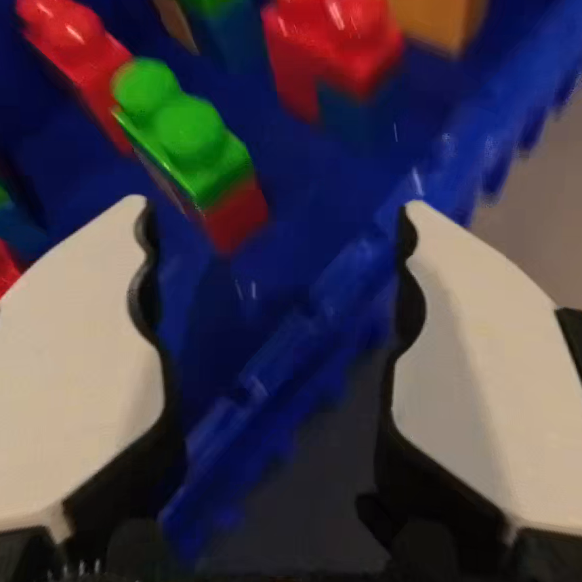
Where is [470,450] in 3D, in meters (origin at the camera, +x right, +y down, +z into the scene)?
(0.022, 0.019, 0.070)

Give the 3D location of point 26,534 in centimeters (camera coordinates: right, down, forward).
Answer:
(-2.9, 2.6, 6.1)

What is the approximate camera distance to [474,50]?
309 millimetres

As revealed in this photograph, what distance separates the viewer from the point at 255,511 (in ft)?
0.76

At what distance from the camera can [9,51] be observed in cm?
29.0

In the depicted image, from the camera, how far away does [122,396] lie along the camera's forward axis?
2.98 inches

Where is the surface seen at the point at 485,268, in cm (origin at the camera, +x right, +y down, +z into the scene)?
(3.5, -0.5, 10.0)

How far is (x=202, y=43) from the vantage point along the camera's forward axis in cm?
32.2

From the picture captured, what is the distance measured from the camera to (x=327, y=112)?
28.2cm

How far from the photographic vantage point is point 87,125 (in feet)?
1.07

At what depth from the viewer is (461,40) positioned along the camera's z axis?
301 millimetres

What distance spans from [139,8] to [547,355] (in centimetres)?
34.1

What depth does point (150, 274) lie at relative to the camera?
0.326ft
